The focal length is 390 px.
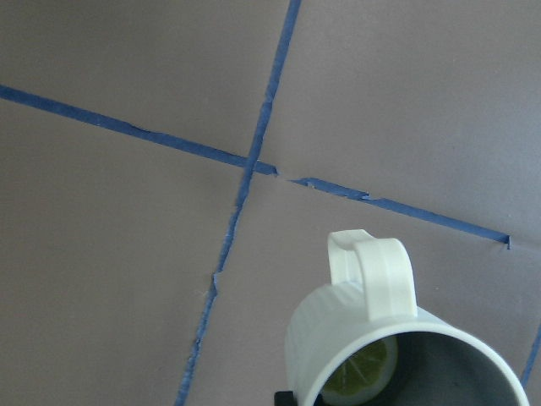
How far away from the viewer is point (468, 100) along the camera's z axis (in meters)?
0.405

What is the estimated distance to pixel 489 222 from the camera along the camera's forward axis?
429 millimetres

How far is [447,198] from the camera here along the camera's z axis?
16.27 inches

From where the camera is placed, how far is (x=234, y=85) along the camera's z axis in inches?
13.73

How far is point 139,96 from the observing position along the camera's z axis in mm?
332

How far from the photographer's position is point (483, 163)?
418 mm

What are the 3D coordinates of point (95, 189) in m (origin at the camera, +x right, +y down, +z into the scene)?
(-0.148, -0.014, 0.333)

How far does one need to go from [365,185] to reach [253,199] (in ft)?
0.373

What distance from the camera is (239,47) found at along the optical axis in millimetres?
346

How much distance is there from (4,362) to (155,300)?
13.4 centimetres

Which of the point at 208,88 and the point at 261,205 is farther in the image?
the point at 261,205

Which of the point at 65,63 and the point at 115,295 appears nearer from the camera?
the point at 65,63

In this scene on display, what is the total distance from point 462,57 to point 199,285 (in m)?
0.345

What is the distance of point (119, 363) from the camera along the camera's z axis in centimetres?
35.5

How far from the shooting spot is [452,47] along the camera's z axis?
393 millimetres

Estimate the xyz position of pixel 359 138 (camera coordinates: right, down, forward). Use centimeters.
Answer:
(8.6, -6.5, 38.2)

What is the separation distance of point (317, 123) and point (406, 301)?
23.2cm

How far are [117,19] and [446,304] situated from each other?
0.424 m

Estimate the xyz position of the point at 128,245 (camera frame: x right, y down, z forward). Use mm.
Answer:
(-125, 35, 344)

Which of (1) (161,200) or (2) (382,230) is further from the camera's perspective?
(2) (382,230)

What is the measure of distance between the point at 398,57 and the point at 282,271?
237mm
